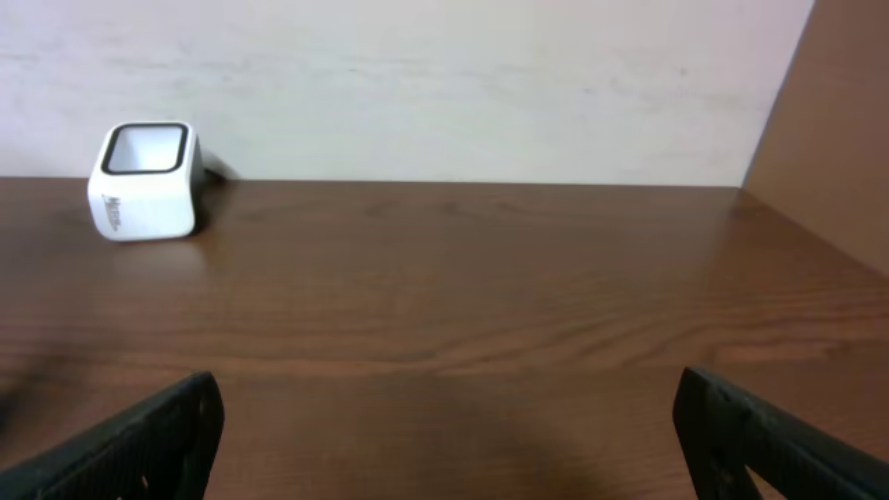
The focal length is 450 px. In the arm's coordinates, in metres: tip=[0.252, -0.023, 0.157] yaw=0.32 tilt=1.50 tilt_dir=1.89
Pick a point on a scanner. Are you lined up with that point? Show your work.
Scanner: pixel (142, 181)
Spot straight below the gripper: below the picture
Error right in the picture ≈ -0.282 m
Error up in the picture ≈ 0.331 m
Picture right, in the arm's axes = (cos(yaw), sin(yaw)) = (cos(0.32), sin(0.32)) = (0.949, 0.315)
Picture up, in the arm's axes = (-sin(yaw), cos(yaw)) = (-0.315, 0.949)
Move = error right × picture right + error up × picture up = -0.282 × (0.949, 0.315) + 0.331 × (-0.315, 0.949) = (-0.372, 0.225) m
Goal = tip + move = (0.252, -0.023) + (-0.372, 0.225) = (-0.120, 0.202) m
Distance to move = √((-0.372)² + 0.225²) = 0.435 m
Lined up (within 0.02 m)? 0.435 ≥ 0.02, so no
